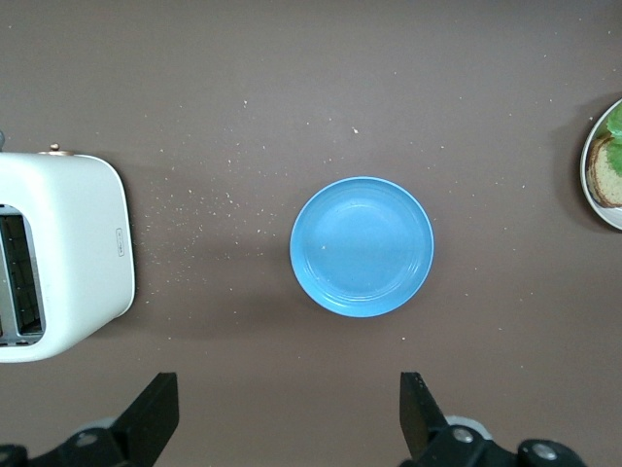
Do you know how far the fingertips are from the blue plate @ x=362, y=243?
(1) 20.7 cm
(2) 38.4 cm
Answer:
(2)
Depth to the toaster @ x=68, y=282, please.
(1) 39.5 cm
(2) 80.1 cm
Answer:
(1)
How far should the hand move laterally to line up with the toaster @ x=68, y=282?
(1) left: 25.0 cm
(2) right: 25.0 cm
Answer:
(1)
